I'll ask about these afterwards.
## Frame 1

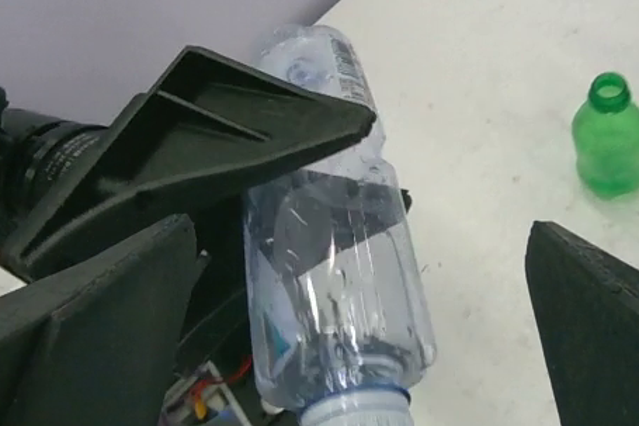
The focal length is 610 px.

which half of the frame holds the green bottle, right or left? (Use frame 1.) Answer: right
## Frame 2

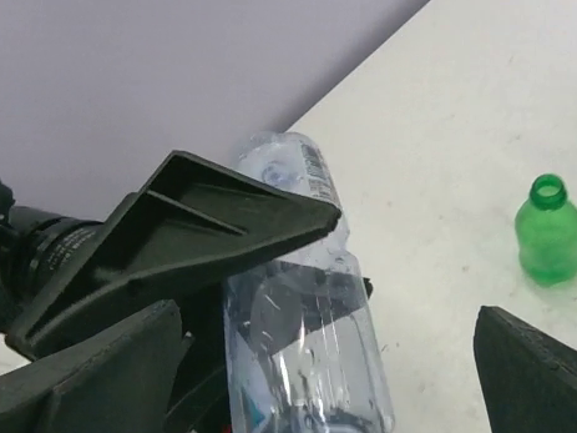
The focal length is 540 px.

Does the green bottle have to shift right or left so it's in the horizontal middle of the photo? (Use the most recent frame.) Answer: left
